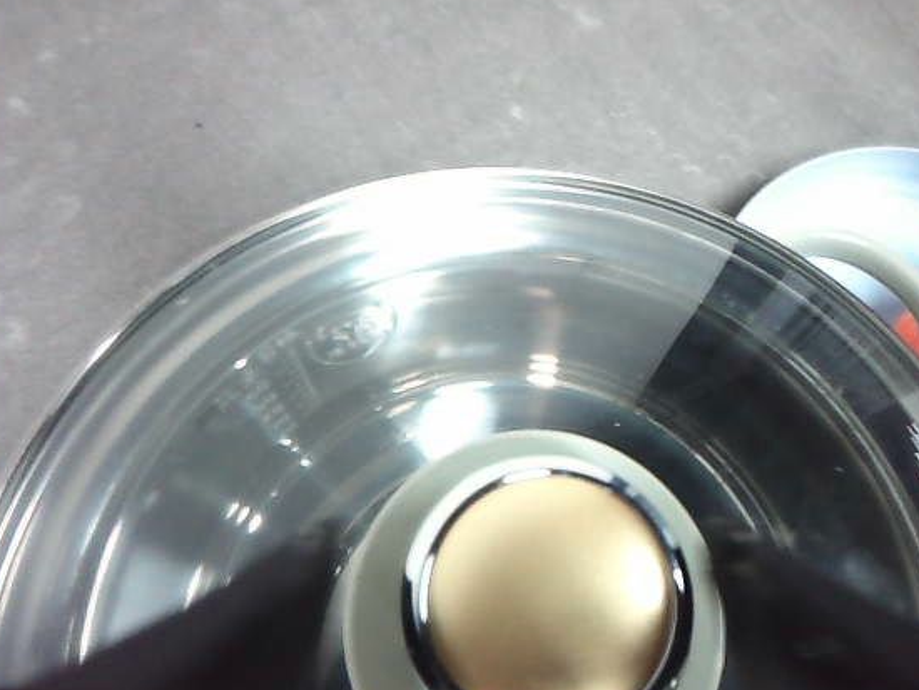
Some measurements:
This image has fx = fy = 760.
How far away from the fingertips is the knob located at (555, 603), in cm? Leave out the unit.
2.3
